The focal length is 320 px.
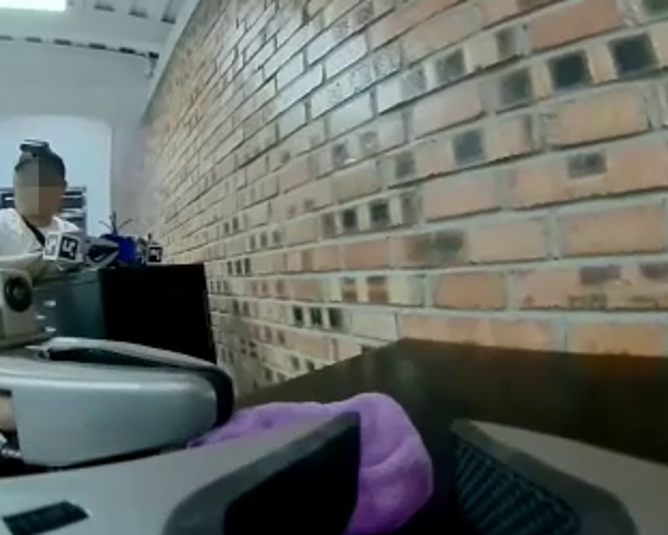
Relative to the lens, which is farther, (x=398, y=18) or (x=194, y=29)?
(x=194, y=29)

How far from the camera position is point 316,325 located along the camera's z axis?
2.227 ft

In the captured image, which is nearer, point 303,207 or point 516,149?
point 516,149

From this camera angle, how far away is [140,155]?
252.4 cm

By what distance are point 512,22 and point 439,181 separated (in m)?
0.23

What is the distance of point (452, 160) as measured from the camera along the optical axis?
396 mm

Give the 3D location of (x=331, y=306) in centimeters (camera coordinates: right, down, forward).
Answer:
(-0.5, 7.5, 63.3)

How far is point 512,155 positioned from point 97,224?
330.4 centimetres

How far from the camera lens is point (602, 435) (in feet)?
0.50

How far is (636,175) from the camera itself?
0.743 ft

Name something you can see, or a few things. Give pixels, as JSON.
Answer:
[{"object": "person", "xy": [28, 222]}]

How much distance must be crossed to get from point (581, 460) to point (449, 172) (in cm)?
39.6

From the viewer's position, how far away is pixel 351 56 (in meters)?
0.53

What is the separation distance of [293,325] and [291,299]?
6.1 cm

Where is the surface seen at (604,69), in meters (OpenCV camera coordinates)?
(0.276, -0.212, 0.232)

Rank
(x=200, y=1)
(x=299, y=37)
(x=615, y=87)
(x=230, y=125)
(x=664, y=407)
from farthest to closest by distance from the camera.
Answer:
(x=200, y=1) > (x=230, y=125) > (x=299, y=37) > (x=615, y=87) > (x=664, y=407)

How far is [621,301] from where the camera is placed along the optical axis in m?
0.25

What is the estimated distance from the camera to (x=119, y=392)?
0.11m
